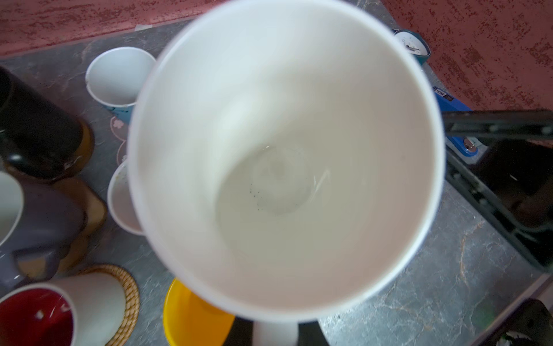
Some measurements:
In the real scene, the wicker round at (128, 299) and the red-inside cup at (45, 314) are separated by 75 millimeters, point to point.
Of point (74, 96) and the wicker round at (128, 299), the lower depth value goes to the wicker round at (128, 299).
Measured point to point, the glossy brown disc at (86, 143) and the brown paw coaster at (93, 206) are 95 millimeters apart.
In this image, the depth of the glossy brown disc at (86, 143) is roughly 302 millimeters.
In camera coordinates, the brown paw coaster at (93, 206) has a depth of 281 millimeters.
